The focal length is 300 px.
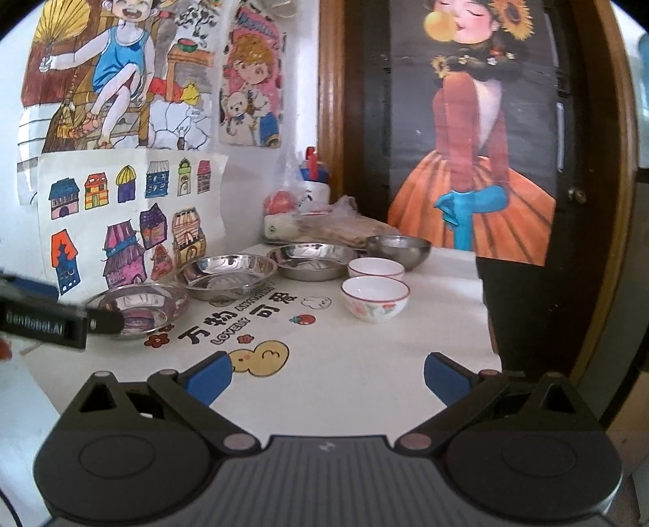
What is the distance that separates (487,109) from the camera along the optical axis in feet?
2.514

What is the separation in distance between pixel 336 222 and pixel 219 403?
499mm

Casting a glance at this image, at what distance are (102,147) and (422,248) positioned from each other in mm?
535

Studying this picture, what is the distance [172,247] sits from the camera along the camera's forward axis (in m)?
0.459

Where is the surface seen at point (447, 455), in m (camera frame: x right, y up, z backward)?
(0.023, -0.034, -0.048)

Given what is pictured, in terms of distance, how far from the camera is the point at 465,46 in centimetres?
70.1

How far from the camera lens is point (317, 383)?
25.8cm

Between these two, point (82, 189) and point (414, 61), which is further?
point (414, 61)

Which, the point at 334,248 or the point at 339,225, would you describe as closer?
the point at 334,248

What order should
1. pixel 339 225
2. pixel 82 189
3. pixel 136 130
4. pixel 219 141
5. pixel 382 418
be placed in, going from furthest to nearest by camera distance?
pixel 339 225 → pixel 219 141 → pixel 136 130 → pixel 82 189 → pixel 382 418

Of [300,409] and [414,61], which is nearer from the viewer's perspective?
[300,409]

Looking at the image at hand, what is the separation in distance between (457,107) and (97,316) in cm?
105.1

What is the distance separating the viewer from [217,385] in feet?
0.337

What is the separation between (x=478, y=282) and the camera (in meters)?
0.460

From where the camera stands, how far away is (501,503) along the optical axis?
0.033 metres

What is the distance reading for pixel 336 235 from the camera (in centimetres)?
64.7

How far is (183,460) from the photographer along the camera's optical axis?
0.045 m

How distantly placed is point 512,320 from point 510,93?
828mm

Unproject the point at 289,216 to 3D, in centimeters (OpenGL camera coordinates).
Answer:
(-8.5, 14.5, -65.9)

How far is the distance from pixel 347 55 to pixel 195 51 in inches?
20.04

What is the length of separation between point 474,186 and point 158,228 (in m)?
0.915

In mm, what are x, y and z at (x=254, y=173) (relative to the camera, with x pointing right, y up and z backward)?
(-171, 252, -656)

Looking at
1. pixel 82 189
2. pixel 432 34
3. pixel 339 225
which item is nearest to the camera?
pixel 82 189
